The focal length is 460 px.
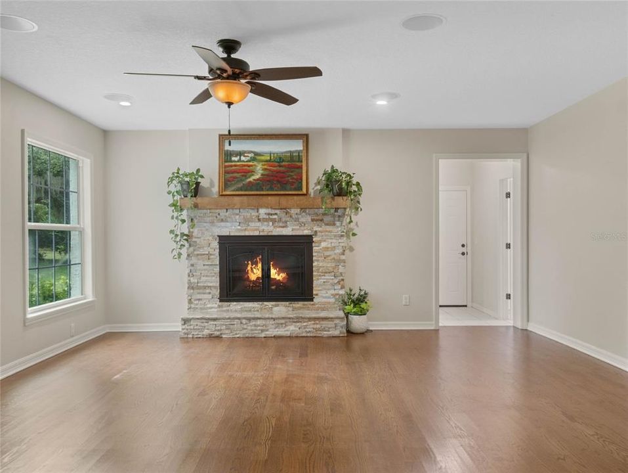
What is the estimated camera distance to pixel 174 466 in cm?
238

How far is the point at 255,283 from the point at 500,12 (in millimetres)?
4106

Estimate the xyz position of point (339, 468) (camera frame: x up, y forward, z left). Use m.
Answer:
(-1.19, 2.33, -0.13)

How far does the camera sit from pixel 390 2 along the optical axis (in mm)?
2672

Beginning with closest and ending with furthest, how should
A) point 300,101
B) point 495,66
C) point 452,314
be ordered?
point 495,66 → point 300,101 → point 452,314

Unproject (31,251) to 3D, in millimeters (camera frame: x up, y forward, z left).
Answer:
(-144, 4441, 2760)

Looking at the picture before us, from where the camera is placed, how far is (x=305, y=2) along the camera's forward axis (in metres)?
2.68

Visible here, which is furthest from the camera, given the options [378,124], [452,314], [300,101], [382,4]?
[452,314]

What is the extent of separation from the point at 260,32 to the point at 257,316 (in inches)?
133

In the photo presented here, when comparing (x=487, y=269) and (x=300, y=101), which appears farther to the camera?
(x=487, y=269)

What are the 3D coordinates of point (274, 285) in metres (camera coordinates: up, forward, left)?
(-0.63, 5.85, 0.51)

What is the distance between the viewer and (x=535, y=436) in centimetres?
270

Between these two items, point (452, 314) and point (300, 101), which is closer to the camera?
point (300, 101)

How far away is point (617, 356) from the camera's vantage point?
4148mm

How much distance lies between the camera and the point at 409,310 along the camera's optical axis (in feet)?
19.4

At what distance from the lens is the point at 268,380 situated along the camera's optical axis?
3.82 m

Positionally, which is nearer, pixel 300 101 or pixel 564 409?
pixel 564 409

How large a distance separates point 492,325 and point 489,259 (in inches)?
51.9

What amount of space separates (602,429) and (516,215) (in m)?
3.60

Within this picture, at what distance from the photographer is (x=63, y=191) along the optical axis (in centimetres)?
510

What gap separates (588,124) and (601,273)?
1.49 metres

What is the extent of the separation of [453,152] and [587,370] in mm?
3015

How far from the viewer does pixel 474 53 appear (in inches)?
135
